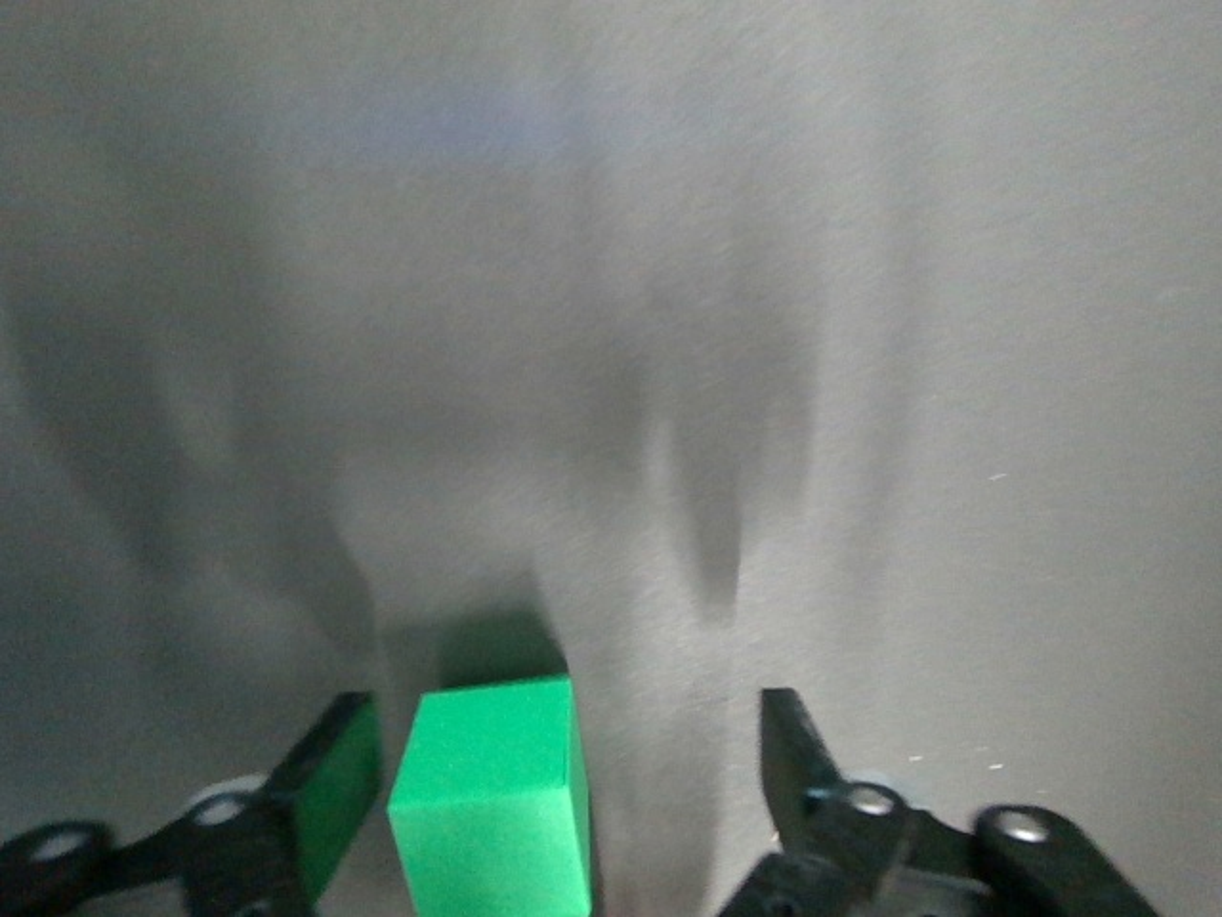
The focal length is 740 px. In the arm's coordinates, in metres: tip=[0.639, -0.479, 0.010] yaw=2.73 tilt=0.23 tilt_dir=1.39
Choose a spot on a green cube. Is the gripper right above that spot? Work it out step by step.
Green cube: at (493, 793)
Spot straight below the gripper: (570, 746)
Offset right in the picture ≈ -0.013 m
Offset up in the picture ≈ 0.011 m (measured in the arm's xy plane; from this camera angle, the point appears below the landing spot)
Picture right, in the arm's axes = (cos(yaw), sin(yaw)) = (cos(2.73), sin(2.73)) = (-0.916, 0.400)
Picture up, in the arm's axes = (-sin(yaw), cos(yaw)) = (-0.400, -0.916)
Move = offset right × picture right + offset up × picture up = -0.013 × (-0.916, 0.400) + 0.011 × (-0.400, -0.916) = (0.008, -0.015) m
Goal = tip + move = (0.639, -0.479) + (0.008, -0.015) = (0.647, -0.494) m
Distance to move = √(0.008² + (-0.015)²) = 0.017 m
Lined up (within 0.02 m)? 0.017 < 0.02, so yes
